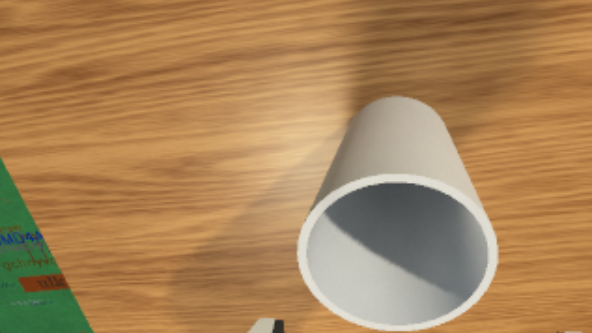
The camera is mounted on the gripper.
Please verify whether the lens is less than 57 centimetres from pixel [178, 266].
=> Yes.
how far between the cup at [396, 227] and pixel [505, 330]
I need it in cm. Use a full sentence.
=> Between the cup at [396, 227] and pixel [505, 330], the distance is 11.1 centimetres.
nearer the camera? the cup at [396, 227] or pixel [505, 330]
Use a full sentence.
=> Out of the cup at [396, 227] and pixel [505, 330], closest to the camera is the cup at [396, 227].
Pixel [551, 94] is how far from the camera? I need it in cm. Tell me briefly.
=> Pixel [551, 94] has a depth from the camera of 23.5 centimetres.
